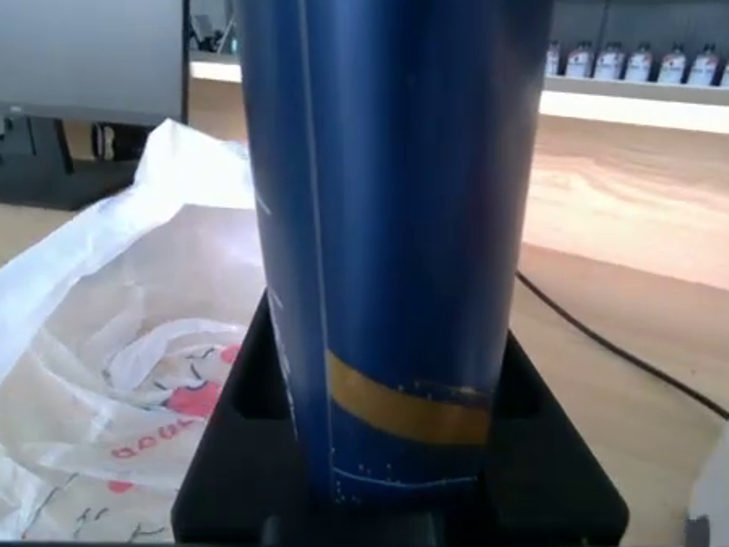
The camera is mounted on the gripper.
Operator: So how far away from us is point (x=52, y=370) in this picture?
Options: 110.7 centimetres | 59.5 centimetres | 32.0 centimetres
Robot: 32.0 centimetres
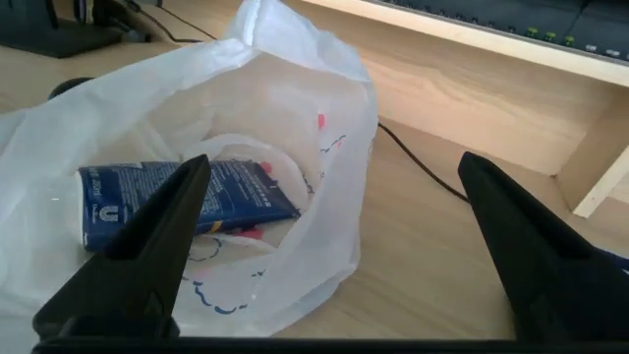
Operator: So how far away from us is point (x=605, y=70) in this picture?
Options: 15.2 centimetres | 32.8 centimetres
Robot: 32.8 centimetres
